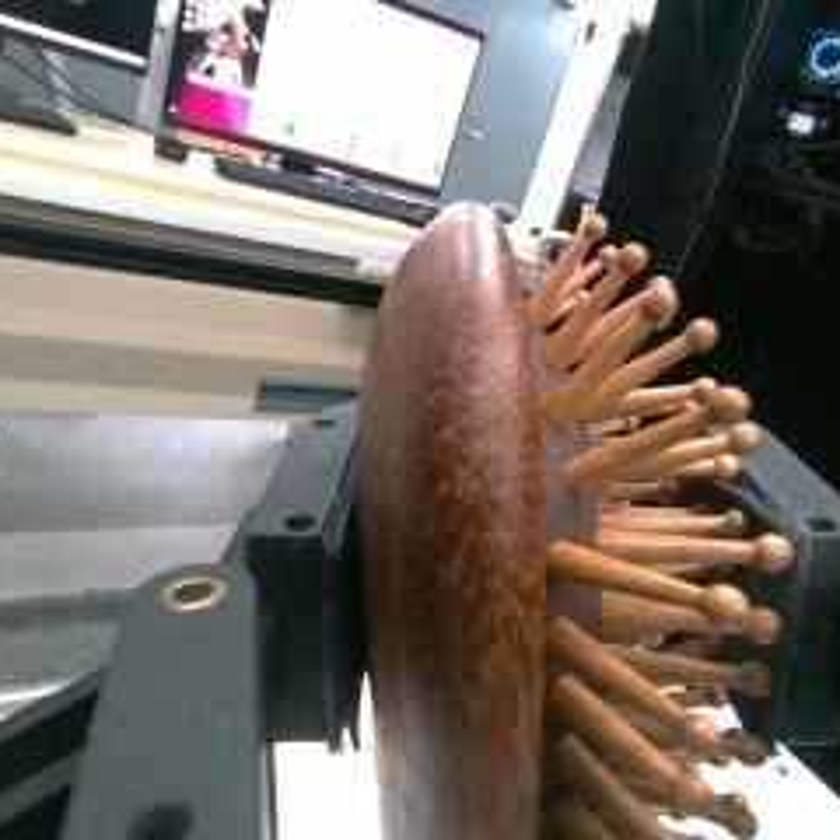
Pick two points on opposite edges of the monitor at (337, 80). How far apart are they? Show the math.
True size ~ 59.5 cm
Edge pixels: (175, 44), (462, 109)
Size in the image = sqrt((462 - 175)**2 + (109 - 44)**2) = 294 px
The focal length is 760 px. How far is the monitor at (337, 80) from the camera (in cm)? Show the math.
Distance = focal length * true size / size in the image = 760 * 59.5 / 294 = 153.8 cm
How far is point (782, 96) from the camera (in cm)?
127.7
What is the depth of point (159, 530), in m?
1.569
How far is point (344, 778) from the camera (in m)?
0.395
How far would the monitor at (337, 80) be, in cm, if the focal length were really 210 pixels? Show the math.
Distance = focal length * true size / size in the image = 210 * 59.5 / 294 = 42.5 cm
